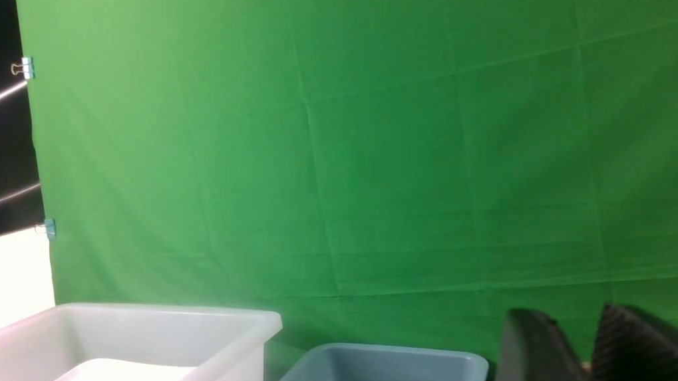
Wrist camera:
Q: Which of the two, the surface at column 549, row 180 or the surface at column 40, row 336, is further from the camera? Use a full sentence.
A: Between the surface at column 549, row 180 and the surface at column 40, row 336, the one lying at greater depth is the surface at column 40, row 336.
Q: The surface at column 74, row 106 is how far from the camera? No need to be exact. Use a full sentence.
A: Seen from the camera, the surface at column 74, row 106 lies at a depth of 915 mm.
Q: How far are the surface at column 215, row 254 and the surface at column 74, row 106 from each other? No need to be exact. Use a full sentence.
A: Measured in 3D, the distance from the surface at column 215, row 254 to the surface at column 74, row 106 is 318 mm.
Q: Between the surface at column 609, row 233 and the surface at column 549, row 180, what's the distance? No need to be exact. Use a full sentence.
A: The distance of the surface at column 609, row 233 from the surface at column 549, row 180 is about 84 mm.
